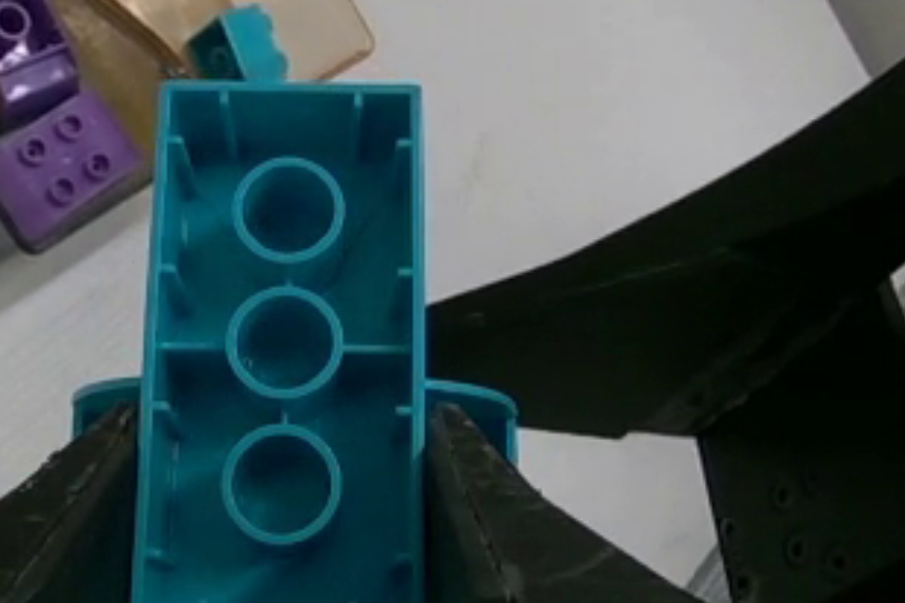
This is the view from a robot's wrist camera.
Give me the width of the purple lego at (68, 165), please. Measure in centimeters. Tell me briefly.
The purple lego at (68, 165) is roughly 3 cm across.
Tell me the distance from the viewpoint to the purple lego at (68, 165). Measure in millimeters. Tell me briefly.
The depth of the purple lego at (68, 165) is 389 mm.
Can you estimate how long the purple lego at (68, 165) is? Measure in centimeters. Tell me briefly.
Tip to tip, the purple lego at (68, 165) measures about 5 cm.
